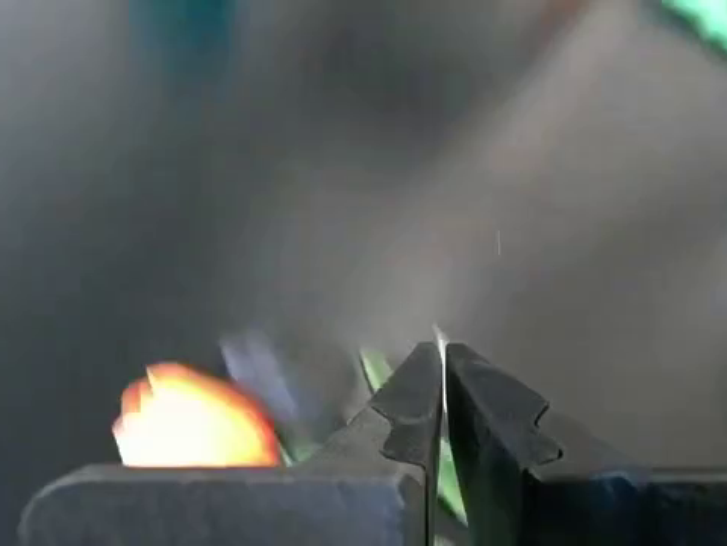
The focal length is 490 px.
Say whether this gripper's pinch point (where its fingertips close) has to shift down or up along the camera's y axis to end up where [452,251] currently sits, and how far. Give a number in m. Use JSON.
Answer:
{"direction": "up", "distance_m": 0.030}

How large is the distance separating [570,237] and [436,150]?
3.10 inches

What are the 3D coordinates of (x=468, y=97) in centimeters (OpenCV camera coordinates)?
(5.3, -8.8, 24.4)

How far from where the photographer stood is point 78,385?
0.569 feet

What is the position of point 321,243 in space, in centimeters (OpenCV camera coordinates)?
(-1.7, -1.2, 20.6)

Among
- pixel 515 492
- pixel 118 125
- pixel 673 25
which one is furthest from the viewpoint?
pixel 673 25

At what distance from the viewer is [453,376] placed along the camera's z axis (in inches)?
3.50

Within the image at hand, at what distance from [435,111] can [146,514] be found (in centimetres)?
22.8

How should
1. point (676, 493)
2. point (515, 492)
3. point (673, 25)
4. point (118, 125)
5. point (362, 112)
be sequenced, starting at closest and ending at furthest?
point (676, 493) < point (515, 492) < point (118, 125) < point (362, 112) < point (673, 25)

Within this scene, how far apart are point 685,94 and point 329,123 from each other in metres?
0.223

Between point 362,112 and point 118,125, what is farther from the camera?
point 362,112

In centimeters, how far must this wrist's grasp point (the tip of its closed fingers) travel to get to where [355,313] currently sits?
9.6

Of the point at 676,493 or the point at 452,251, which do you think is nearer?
the point at 676,493

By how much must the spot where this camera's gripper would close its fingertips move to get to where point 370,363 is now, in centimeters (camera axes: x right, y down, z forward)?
(-1.5, 1.6, 8.9)

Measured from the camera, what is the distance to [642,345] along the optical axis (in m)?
0.229

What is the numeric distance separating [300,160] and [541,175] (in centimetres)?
12.0

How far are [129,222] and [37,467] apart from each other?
0.088 m

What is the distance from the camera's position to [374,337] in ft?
0.658

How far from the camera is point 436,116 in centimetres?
23.6

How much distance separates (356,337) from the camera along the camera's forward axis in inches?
7.83

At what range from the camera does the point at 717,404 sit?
0.230 metres

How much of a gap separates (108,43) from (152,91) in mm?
27

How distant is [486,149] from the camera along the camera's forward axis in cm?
23.8

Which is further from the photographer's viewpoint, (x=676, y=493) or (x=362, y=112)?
(x=362, y=112)

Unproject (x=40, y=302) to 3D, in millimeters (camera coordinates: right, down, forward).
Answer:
(-112, 10, 178)

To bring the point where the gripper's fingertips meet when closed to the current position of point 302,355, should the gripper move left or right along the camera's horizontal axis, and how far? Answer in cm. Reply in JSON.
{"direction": "left", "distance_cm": 4.2}

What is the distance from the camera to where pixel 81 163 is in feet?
0.634
